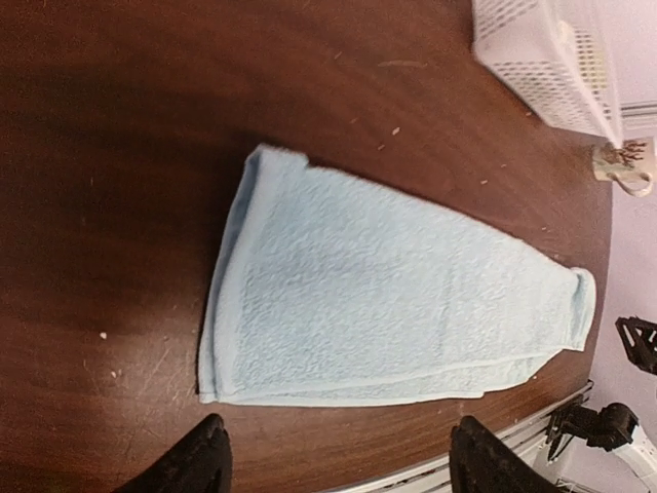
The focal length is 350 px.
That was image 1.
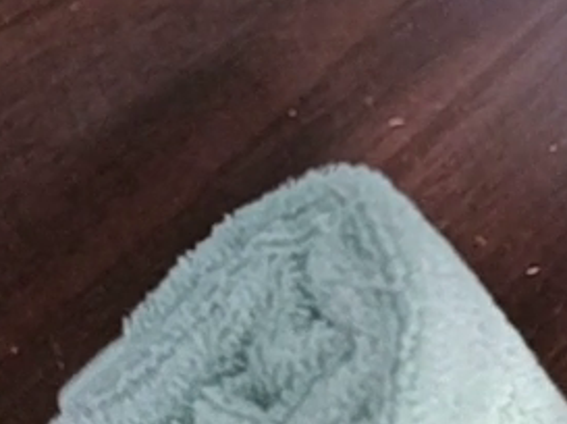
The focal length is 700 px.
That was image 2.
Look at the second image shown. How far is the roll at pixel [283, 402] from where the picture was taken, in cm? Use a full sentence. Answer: From the lens, the roll at pixel [283, 402] is about 8.2 centimeters away.
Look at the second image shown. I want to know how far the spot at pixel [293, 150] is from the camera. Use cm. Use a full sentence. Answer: From where the picture was taken, the spot at pixel [293, 150] is about 11.3 centimeters away.
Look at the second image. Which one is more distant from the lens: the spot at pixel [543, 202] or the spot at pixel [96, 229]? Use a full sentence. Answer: Of the spot at pixel [543, 202] and the spot at pixel [96, 229], the camera is farther from the spot at pixel [543, 202].
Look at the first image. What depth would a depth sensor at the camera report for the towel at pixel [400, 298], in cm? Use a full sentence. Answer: The estimated depth of the towel at pixel [400, 298] from the camera is 25.5 centimeters.
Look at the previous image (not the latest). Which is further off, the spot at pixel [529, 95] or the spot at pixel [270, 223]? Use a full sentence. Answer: Of the spot at pixel [529, 95] and the spot at pixel [270, 223], the more remote from the camera is the spot at pixel [529, 95].
